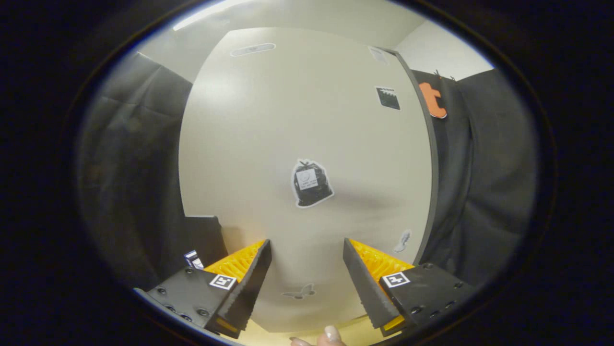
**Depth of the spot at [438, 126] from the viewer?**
0.573 meters

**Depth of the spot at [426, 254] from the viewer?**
0.673 meters

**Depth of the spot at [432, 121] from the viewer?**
0.591 meters

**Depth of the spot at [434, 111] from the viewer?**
0.564 meters

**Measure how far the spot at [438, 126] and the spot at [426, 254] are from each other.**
0.859 meters

